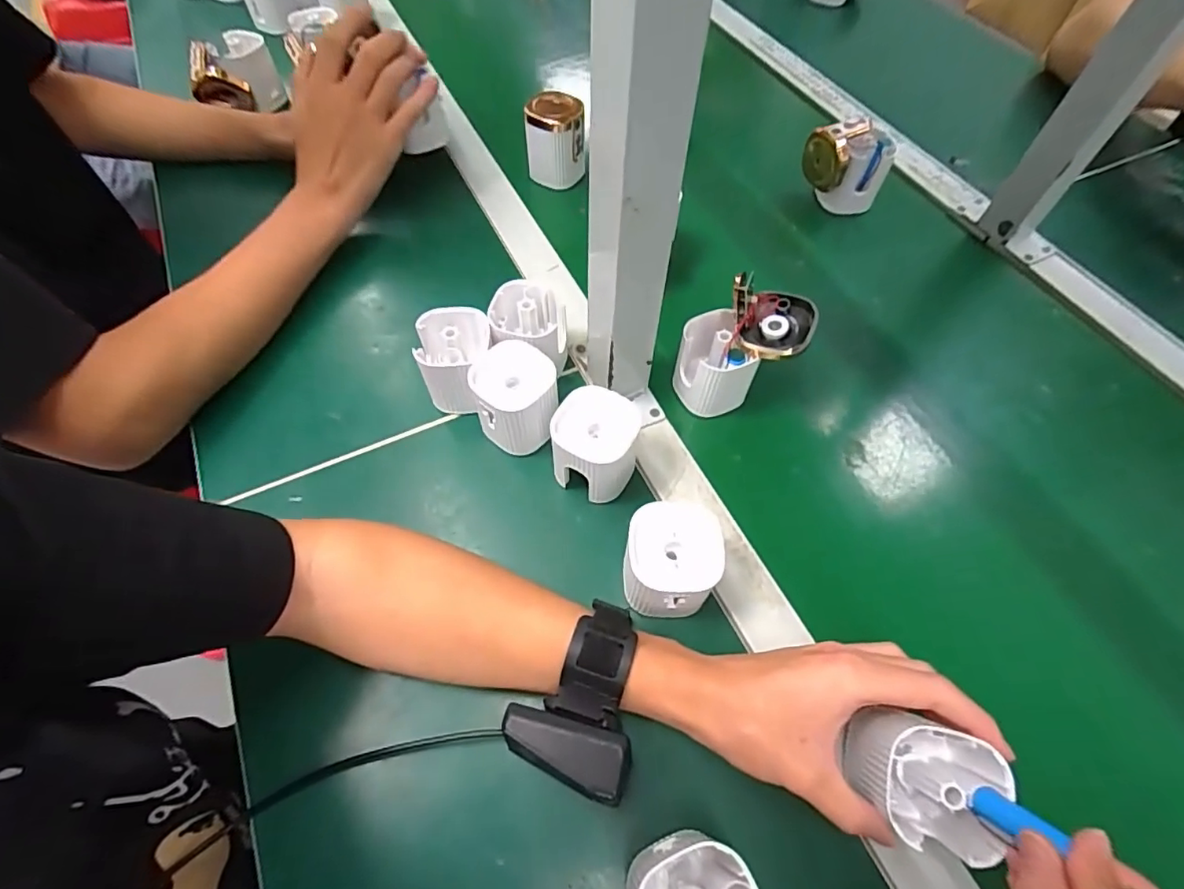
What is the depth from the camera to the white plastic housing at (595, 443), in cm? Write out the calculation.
Edges: (594, 384), (594, 503)
True size parallel to the image plane ≈ 8.3 cm
Size in the image = 503 − 384 = 119 px
Focal length ≈ 560 px
Depth = focal length × true size / size in the image = 560 × 8.3 / 119 = 39.1 cm
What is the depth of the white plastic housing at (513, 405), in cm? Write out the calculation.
Edges: (512, 340), (513, 455)
True size parallel to the image plane ≈ 8.4 cm
Size in the image = √((513 − 512)² + (455 − 340)²) = 115 px
Depth = focal length × true size / size in the image = 560 × 8.4 / 115 = 40.9 cm
